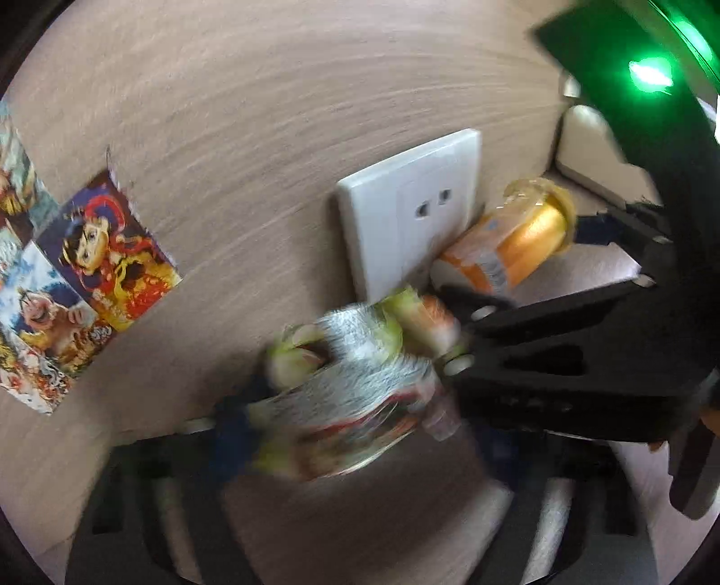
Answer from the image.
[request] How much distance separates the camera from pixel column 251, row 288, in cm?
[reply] approx. 8.9 cm
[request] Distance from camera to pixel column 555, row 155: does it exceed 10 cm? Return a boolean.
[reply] true
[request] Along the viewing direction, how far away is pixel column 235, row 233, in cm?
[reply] approx. 7.4 cm
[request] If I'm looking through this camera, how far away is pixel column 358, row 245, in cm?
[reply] approx. 10.6 cm
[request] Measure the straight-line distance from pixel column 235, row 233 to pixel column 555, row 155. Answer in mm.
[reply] approx. 353 mm
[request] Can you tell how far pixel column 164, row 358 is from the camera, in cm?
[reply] approx. 7.8 cm
